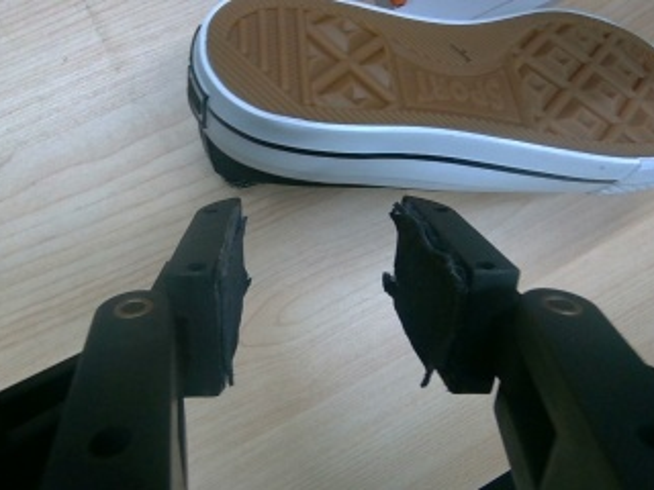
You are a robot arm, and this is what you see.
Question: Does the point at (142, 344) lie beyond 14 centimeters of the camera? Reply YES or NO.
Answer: NO.

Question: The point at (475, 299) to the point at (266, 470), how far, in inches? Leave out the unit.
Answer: 7.2

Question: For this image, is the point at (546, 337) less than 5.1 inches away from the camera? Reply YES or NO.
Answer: YES.

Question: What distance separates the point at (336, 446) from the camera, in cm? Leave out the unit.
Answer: 22.9

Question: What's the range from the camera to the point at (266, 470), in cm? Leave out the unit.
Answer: 22.2

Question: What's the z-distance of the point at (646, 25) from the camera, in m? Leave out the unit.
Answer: 0.273

